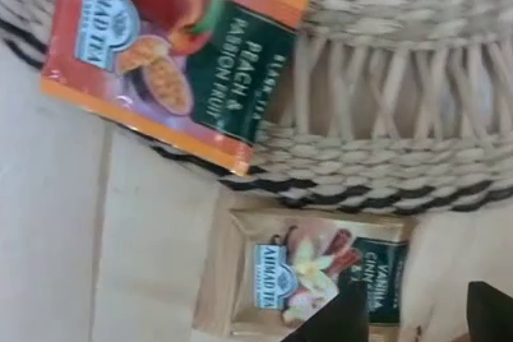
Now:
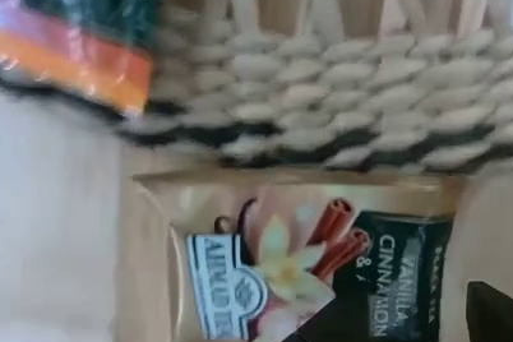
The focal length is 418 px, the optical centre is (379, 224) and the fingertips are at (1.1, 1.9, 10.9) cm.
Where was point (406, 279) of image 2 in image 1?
[382, 280]
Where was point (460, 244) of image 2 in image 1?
[414, 258]
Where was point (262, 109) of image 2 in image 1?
[306, 172]
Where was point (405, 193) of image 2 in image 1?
[381, 228]
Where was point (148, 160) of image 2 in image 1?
[235, 198]
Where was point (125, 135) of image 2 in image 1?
[226, 183]
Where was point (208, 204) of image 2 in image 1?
[269, 227]
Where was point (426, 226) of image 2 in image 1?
[394, 247]
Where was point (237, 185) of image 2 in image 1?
[286, 217]
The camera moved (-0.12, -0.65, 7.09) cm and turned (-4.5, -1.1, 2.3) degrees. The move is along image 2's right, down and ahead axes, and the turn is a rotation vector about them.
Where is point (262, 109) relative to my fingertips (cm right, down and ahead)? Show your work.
Same point in image 1: (306, 172)
Lens distortion: small
Corrected for the turn = (306, 172) rotated by (4.5, 1.1, -2.3) degrees = (311, 141)
Disparity in x = 311 - 262 = 49 px
Pixels from centre = 311 - 379 = -68 px
Depth = (focal length * move right - pixels from centre * move ahead) / disparity = (418 * (-0.12) - (-68) * 7.09) / 49 = (-50.16 - (-482.12)) / 49 = 431.96 / 49 = 8.8 cm
Right of the camera = (x - centre x) * depth / focal length = (262 - 379) * 8.8 / 418 = -2.5 cm
Down from the camera = (y - centre y) * depth / focal length = (109 - 224) * 8.8 / 418 = -2.4 cm
From the fingertips = (right, down, depth) - fingertips = (-2.5, -2.4, 8.8) - (1.1, 1.9, 10.9) = (-3.6, -4.3, -2.1) cm
Would the fingertips close on that exact spot? no
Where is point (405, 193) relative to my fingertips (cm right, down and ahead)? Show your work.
Same point in image 1: (381, 228)
Lens distortion: small, but the point shifts too little to triangulate reliably
Estimated depth ~ 9.9 cm
Right of the camera = (x - centre x) * depth / focal length = (405 - 379) * 9.9 / 418 = 0.6 cm
Down from the camera = (y - centre y) * depth / focal length = (193 - 224) * 9.9 / 418 = -0.7 cm
From the fingertips = (right, down, depth) - fingertips = (0.6, -0.7, 9.9) - (1.1, 1.9, 10.9) = (-0.5, -2.6, -1.0) cm
Would the fingertips close on that exact spot? no
